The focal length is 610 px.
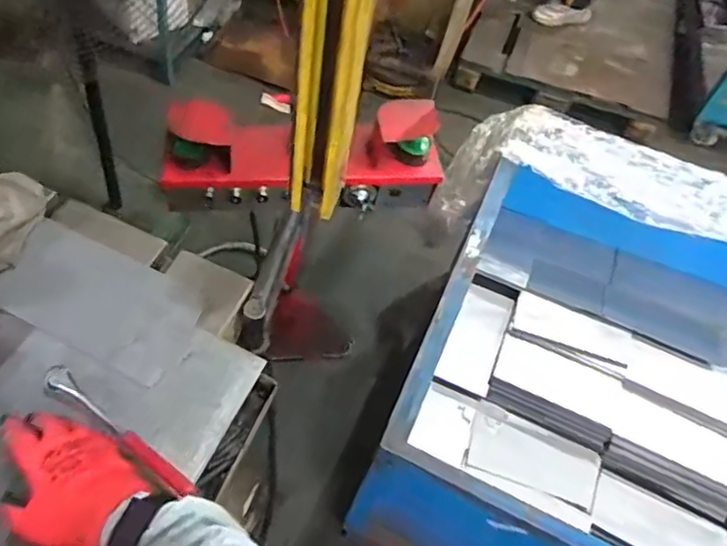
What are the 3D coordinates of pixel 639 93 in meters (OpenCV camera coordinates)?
(1.126, -0.748, 2.634)

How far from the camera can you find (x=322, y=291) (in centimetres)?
185.5

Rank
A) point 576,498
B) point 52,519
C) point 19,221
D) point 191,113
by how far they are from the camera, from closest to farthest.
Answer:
point 52,519 < point 19,221 < point 191,113 < point 576,498

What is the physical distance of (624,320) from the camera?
163.1 centimetres

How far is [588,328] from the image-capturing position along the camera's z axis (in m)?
1.533

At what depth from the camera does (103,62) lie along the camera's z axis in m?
2.167

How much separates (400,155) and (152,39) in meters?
1.538

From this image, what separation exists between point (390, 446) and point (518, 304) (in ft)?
2.004

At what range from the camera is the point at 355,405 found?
1.753 meters

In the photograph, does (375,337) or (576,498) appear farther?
(375,337)

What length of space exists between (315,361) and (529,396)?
2.002ft

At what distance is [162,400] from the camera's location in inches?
25.85

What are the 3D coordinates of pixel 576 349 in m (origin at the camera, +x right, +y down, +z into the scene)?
(0.486, 0.172, 1.522)

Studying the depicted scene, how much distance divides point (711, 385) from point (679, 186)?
1.501 ft

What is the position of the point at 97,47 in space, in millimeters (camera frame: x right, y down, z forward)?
(-1019, -863, 2169)

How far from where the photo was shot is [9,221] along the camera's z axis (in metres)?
0.720

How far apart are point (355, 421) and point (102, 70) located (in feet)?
5.169

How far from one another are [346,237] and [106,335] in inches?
48.70

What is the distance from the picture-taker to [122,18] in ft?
7.102

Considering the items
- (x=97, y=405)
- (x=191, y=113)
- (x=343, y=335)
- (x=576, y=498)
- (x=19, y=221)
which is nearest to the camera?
(x=97, y=405)

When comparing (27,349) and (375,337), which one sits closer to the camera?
(27,349)

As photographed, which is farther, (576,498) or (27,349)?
(576,498)

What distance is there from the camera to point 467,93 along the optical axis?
2778 mm
